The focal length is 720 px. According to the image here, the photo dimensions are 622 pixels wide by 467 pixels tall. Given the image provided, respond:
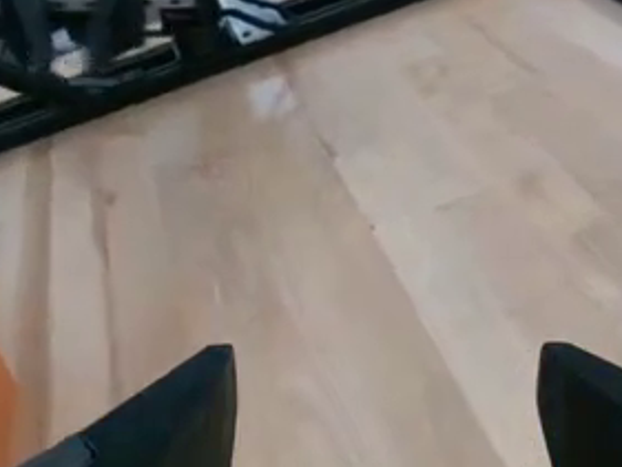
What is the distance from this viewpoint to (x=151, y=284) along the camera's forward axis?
1.611 feet

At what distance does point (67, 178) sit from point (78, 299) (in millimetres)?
163

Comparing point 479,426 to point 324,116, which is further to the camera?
point 324,116

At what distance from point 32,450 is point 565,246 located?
0.335 m

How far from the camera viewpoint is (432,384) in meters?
0.377

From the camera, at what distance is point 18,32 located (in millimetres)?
486

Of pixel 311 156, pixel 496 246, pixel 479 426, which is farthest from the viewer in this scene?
pixel 311 156

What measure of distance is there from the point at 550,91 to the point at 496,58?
0.069 m

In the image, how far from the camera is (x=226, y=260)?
19.26 inches

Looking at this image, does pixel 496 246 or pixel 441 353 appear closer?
pixel 441 353

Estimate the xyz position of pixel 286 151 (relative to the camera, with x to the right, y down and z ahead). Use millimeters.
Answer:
(-19, -64, 569)

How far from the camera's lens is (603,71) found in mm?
544

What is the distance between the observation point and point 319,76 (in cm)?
64.4

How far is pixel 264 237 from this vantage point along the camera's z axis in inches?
19.57

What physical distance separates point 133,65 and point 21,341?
1.082 feet

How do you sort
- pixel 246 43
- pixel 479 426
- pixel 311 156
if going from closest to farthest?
pixel 479 426 < pixel 311 156 < pixel 246 43

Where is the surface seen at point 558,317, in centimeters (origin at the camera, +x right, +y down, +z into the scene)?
(13.5, 4.6, 38.9)

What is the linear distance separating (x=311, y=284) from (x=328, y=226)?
5.2 centimetres

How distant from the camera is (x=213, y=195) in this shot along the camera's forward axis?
0.549 meters

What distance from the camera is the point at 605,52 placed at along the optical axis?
0.563 m

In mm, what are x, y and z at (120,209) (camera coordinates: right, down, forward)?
(-150, -19, 565)

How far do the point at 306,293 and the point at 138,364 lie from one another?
4.43 inches

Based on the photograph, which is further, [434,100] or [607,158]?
[434,100]
